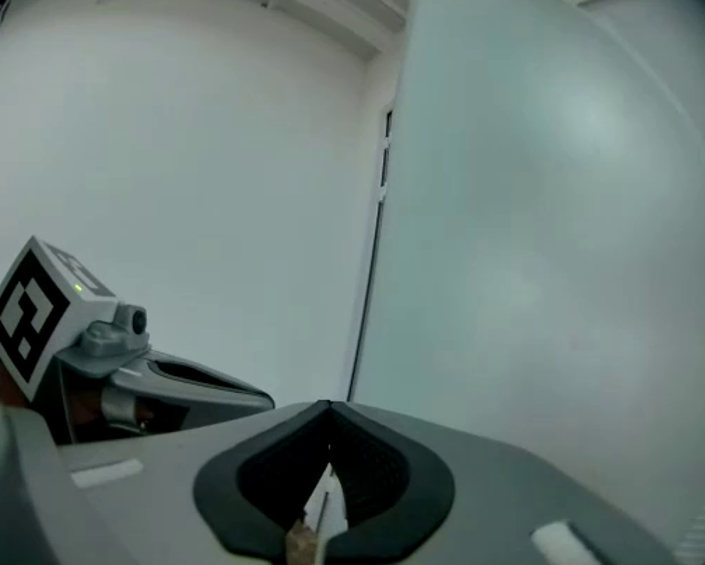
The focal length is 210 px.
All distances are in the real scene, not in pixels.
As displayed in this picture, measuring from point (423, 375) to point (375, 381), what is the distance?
20.7 cm

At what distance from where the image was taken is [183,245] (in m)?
0.62

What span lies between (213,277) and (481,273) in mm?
869

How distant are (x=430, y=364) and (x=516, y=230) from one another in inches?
17.56

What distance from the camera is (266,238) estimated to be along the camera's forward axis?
796mm

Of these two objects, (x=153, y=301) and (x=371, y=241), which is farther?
(x=371, y=241)

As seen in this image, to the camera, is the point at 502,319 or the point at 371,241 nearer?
the point at 502,319

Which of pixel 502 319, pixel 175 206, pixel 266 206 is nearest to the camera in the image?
pixel 502 319

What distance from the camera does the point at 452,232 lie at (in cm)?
64.6

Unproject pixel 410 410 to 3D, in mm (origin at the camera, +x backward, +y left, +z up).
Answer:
(-599, -193, -405)

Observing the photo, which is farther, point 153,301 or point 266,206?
point 266,206

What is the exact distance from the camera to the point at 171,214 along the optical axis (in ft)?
1.97

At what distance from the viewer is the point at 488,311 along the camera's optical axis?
0.50 metres

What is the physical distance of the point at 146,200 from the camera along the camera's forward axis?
0.54 meters

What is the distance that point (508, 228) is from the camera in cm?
50.0

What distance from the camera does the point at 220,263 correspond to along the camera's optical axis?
0.69 m

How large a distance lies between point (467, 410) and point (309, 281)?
2.336 feet

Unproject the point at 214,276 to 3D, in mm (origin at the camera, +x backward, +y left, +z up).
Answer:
(-677, 498, 31)

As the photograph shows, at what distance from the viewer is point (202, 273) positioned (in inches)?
25.71

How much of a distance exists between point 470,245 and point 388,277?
0.33 m

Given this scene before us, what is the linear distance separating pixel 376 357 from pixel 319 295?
343mm

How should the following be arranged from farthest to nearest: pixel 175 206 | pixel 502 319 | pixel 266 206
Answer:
1. pixel 266 206
2. pixel 175 206
3. pixel 502 319

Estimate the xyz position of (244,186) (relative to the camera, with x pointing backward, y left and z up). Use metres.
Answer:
(-0.765, 0.432, 0.400)
